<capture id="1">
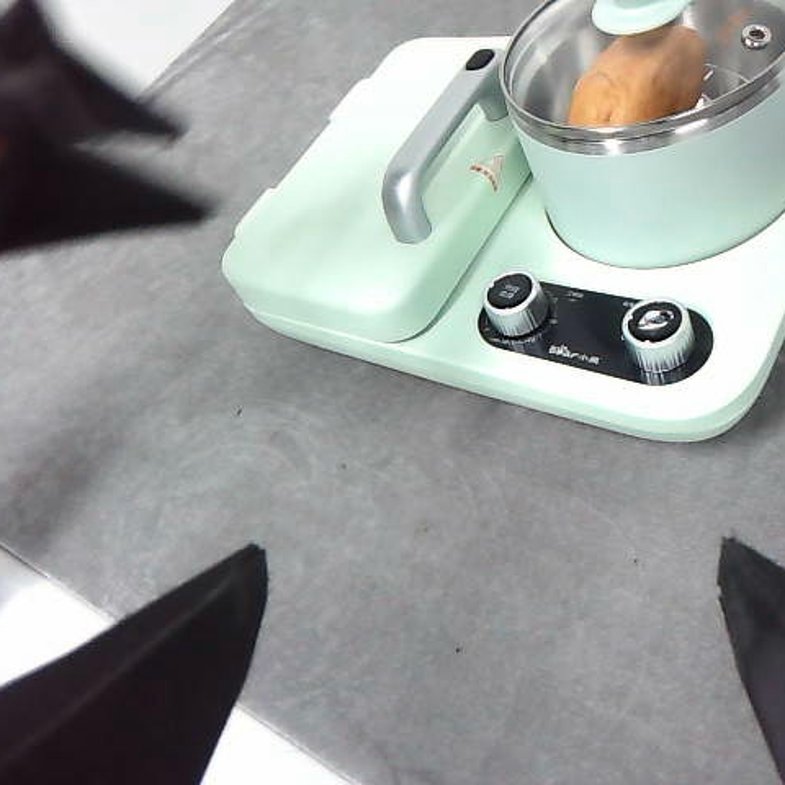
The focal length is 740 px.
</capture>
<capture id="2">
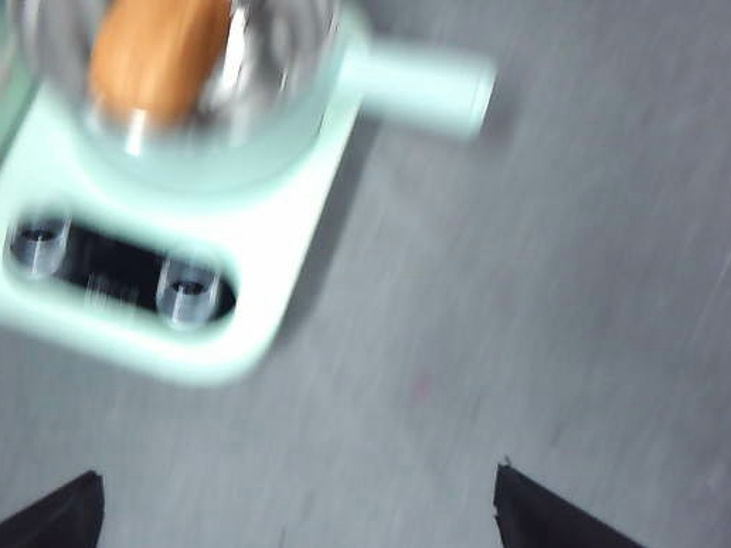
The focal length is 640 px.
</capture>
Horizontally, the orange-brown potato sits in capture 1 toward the right.
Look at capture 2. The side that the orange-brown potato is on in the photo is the left.
